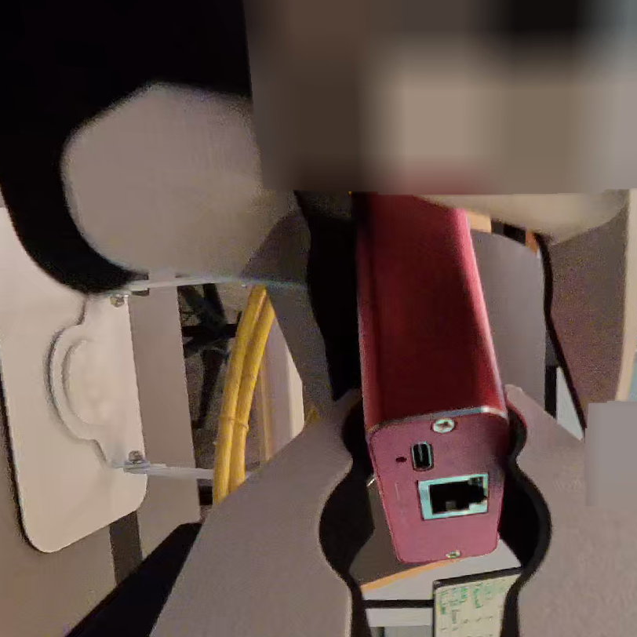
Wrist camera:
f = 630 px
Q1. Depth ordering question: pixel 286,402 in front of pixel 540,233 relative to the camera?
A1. No

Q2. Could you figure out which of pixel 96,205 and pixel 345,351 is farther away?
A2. Pixel 345,351

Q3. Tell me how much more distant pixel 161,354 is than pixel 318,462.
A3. 56.3 centimeters

